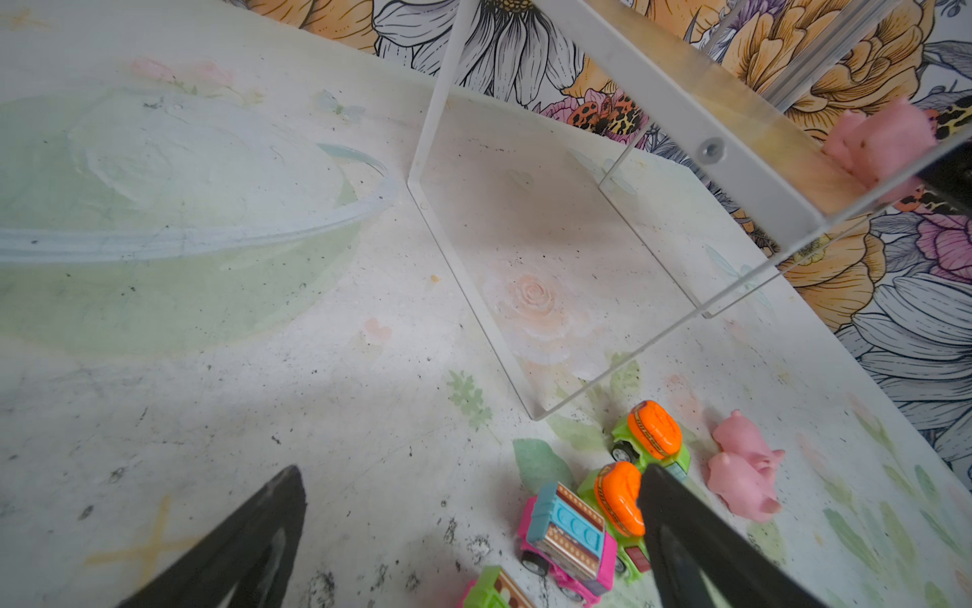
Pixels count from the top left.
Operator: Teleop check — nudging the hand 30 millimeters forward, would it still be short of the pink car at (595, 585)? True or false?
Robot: False.
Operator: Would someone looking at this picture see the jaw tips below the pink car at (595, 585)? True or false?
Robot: False.
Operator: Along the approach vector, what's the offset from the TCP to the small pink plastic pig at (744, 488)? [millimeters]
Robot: Approx. 89 millimeters.
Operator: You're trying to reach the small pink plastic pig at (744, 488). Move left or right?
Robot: Right.
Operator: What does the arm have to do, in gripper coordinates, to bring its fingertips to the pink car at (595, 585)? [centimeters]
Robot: 5.5 centimeters to the right, then 8.7 centimeters down, then 1.8 centimeters forward.
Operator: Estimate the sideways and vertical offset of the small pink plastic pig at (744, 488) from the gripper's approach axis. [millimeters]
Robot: 187 millimeters to the right, then 129 millimeters down.
